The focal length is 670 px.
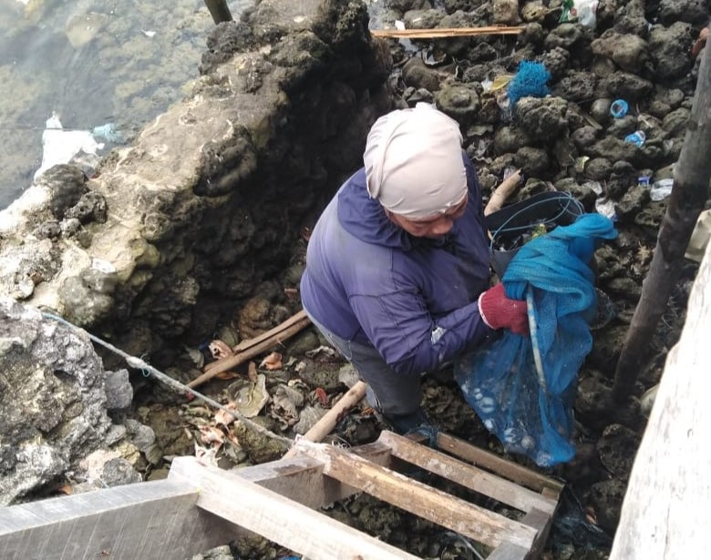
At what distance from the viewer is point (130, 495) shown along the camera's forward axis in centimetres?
169

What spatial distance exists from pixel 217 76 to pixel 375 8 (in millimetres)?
3025

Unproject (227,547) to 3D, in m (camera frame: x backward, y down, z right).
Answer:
(-3.23, 1.30, -0.62)

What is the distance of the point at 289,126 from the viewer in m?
4.61

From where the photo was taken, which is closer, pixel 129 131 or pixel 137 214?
pixel 137 214

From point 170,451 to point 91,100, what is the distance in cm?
487

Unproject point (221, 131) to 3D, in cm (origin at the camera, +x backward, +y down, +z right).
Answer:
(-424, -94, -85)

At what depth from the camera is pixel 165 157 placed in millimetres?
4137

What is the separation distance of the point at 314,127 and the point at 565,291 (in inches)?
115

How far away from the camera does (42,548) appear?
1.47 meters

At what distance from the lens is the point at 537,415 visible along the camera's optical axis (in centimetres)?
297

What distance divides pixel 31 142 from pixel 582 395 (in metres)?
6.00

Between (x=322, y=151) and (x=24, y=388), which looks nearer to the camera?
(x=24, y=388)

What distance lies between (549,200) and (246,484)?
7.09ft

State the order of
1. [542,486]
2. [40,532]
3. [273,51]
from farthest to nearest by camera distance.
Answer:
[273,51]
[542,486]
[40,532]

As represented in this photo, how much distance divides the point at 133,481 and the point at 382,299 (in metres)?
1.50

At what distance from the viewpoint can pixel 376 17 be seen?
6.86m

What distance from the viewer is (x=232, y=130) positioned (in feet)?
13.9

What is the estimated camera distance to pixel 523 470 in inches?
127

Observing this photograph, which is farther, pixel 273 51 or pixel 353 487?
pixel 273 51

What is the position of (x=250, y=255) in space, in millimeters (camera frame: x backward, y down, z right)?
(-4559, -168, -718)

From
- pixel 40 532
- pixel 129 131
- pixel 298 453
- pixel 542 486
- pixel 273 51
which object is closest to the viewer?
pixel 40 532

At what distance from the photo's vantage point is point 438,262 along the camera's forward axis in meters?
2.68
